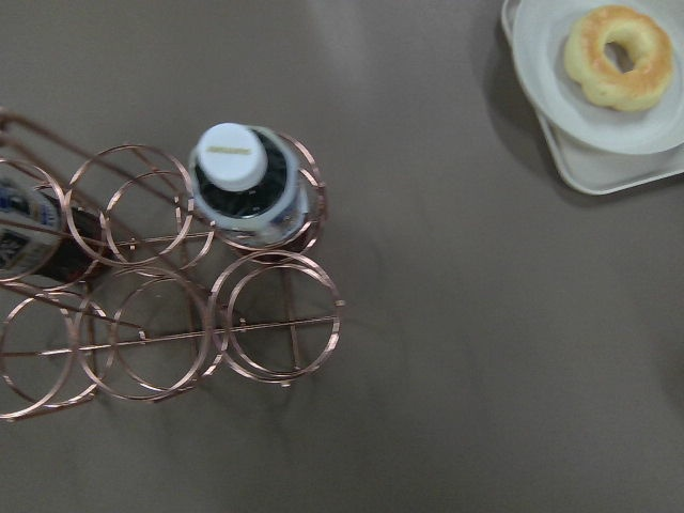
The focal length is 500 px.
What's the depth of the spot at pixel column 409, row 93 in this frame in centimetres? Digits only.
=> 47.6
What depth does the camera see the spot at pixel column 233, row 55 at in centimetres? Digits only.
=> 47.8
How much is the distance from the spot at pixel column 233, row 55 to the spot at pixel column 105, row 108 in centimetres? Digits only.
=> 13.1
